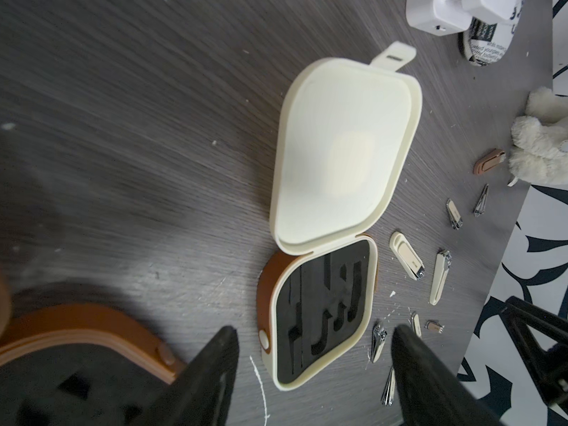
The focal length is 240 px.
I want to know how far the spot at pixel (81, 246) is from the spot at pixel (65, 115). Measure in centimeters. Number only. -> 4.9
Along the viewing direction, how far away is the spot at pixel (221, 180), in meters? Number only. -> 0.133
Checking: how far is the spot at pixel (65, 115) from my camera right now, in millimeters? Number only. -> 97
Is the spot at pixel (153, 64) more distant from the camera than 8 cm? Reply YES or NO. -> YES.
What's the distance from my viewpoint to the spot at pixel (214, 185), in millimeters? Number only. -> 132
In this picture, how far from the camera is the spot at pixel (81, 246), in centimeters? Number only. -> 11.1
